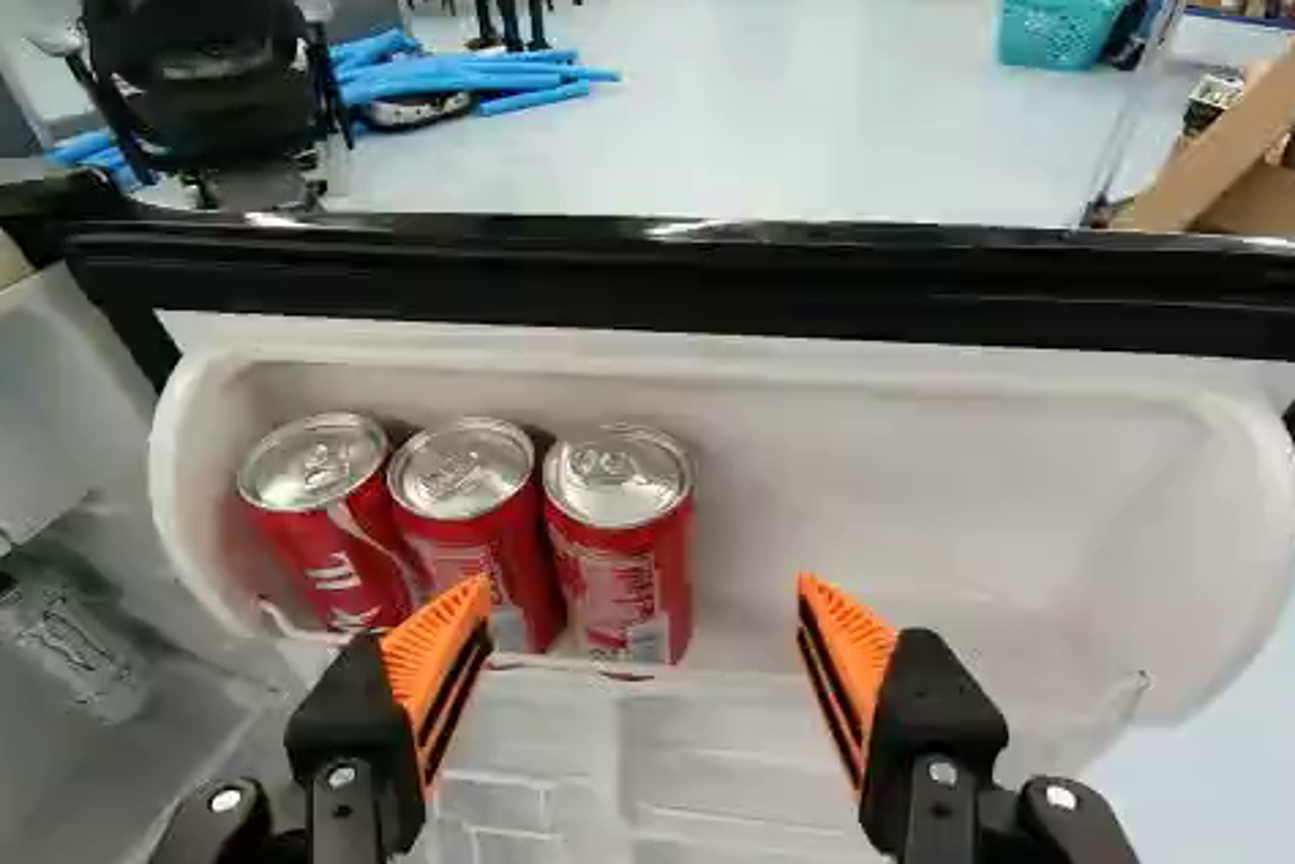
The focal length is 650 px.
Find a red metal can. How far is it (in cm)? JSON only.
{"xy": [620, 481], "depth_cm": 22.9}
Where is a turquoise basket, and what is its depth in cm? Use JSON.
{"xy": [1050, 28], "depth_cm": 311.6}
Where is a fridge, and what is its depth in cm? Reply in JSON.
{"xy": [1037, 440], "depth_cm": 23.4}
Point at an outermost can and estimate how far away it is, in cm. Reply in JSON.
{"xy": [31, 609], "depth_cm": 42.5}
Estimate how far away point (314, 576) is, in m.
0.247
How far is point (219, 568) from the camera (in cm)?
24.5
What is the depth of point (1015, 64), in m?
3.293
